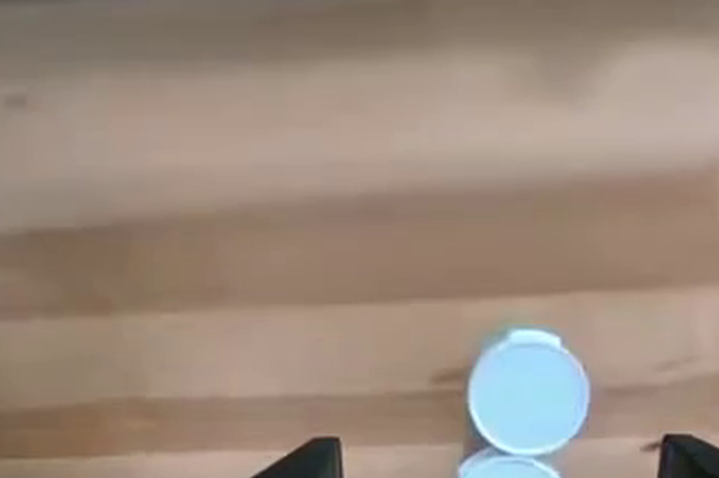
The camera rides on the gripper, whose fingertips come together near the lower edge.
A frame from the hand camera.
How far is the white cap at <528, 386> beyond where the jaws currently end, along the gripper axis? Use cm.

roughly 4.7 cm

